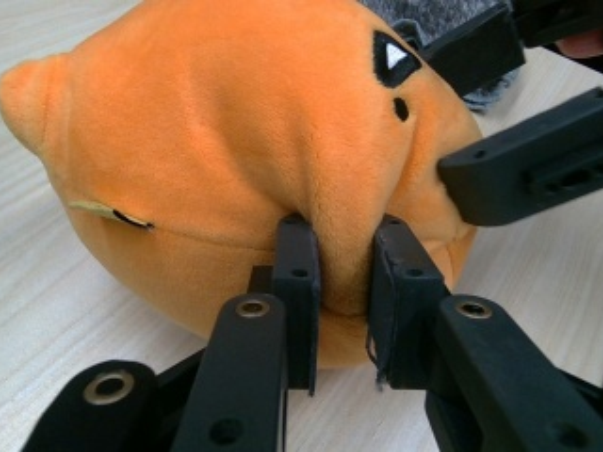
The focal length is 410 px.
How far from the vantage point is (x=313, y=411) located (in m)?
0.14

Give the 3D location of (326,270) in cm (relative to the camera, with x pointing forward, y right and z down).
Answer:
(9.3, 0.6, 1.0)

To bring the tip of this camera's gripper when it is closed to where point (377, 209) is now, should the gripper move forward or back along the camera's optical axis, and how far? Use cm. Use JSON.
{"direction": "back", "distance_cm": 2.4}

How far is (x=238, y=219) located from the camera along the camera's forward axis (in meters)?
0.10

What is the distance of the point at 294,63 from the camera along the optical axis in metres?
0.10

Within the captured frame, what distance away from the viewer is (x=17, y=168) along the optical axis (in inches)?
7.52

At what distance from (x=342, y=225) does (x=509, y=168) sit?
0.135ft

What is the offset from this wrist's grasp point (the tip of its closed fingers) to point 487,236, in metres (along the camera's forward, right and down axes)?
(0.088, 0.082, -0.002)

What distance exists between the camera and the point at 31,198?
18.2 cm

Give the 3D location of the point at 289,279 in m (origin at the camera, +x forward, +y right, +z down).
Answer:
(0.075, -0.002, 0.010)

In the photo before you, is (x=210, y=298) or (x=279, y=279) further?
(x=210, y=298)

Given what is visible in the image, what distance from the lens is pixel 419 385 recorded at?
80mm

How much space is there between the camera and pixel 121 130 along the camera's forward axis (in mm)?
95

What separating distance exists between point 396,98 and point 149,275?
0.07 metres

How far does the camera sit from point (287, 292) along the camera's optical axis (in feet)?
0.25

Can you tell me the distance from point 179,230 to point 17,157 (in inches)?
5.89

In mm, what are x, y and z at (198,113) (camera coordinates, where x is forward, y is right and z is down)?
(108, -27, -30)

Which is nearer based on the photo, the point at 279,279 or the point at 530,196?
the point at 279,279

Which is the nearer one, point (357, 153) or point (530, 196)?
point (357, 153)

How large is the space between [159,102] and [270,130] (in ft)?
0.10

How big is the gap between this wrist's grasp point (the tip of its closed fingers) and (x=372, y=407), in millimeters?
69

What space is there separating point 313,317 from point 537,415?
3.9 centimetres

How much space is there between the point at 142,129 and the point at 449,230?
0.280ft

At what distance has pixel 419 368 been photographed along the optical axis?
0.08 meters

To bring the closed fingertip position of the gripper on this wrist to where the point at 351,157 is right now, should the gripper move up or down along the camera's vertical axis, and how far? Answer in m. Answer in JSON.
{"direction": "up", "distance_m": 0.022}
